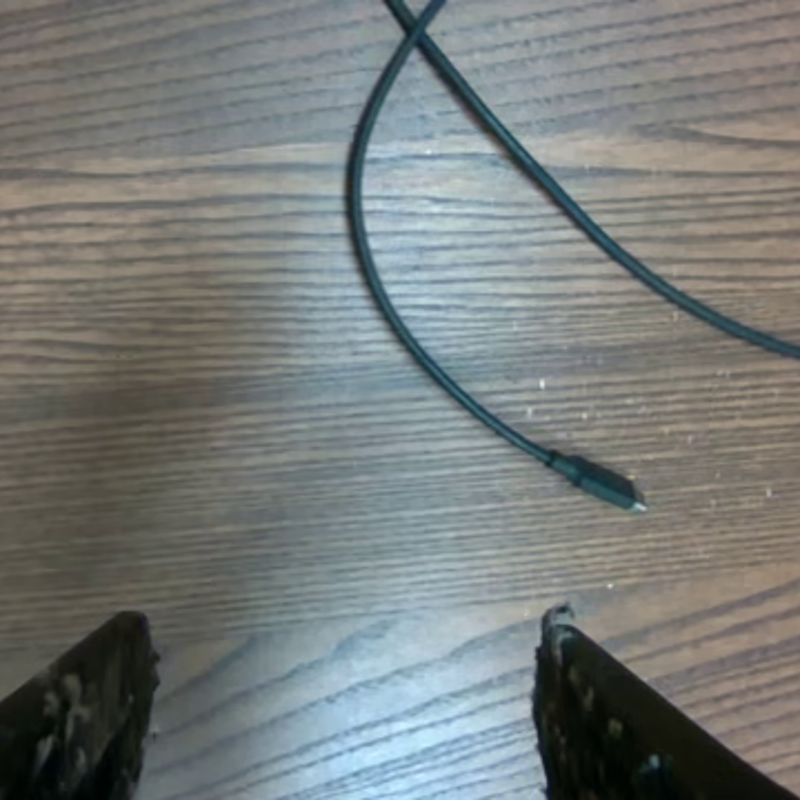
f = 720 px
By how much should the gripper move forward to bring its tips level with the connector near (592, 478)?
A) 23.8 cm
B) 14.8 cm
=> B
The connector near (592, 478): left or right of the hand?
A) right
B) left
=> A
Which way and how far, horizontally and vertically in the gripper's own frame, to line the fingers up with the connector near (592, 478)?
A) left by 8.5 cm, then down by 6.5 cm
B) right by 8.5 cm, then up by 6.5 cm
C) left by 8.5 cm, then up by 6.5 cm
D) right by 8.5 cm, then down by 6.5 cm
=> D
